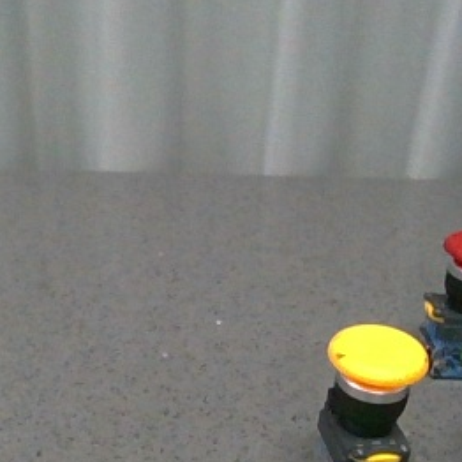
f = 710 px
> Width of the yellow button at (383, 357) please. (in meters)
About 0.039 meters
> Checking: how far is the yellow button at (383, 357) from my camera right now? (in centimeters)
About 27.0 centimeters
